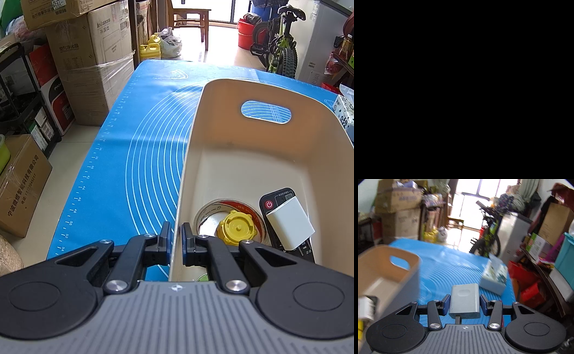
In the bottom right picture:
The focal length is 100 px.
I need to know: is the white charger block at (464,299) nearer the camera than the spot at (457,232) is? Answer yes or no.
yes

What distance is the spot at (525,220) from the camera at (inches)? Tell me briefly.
The spot at (525,220) sits 39.4 inches from the camera.

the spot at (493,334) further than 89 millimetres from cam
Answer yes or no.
no

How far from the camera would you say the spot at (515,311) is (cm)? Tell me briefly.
The depth of the spot at (515,311) is 7.2 centimetres.

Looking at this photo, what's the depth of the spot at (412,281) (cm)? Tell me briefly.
The camera is separated from the spot at (412,281) by 18.3 centimetres.

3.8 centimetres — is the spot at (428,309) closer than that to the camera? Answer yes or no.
no

